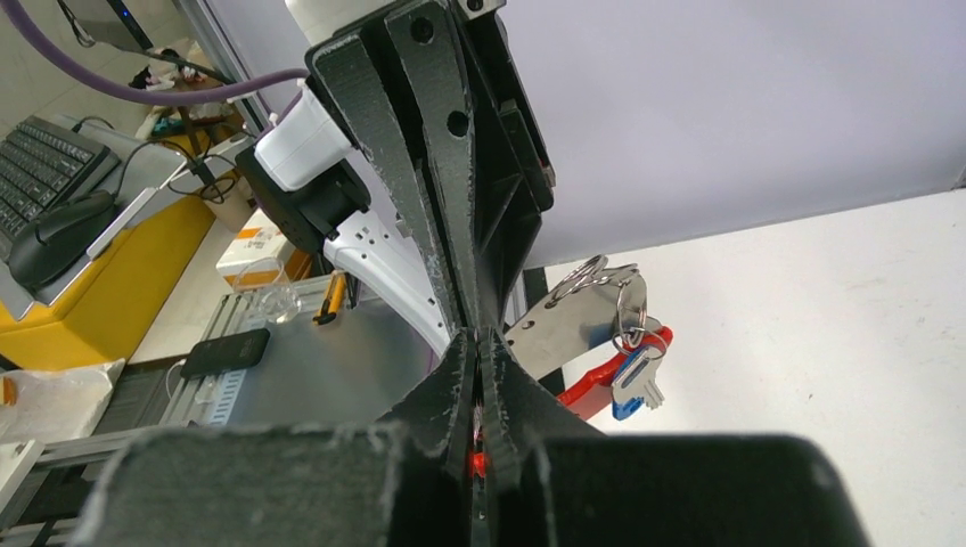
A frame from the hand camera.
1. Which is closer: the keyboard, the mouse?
the mouse
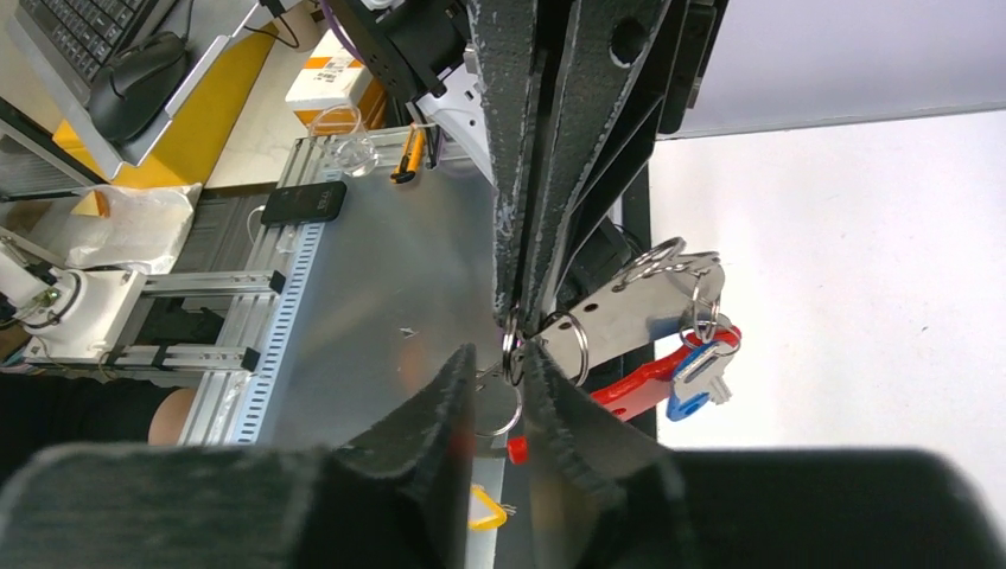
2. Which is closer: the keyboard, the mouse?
the mouse
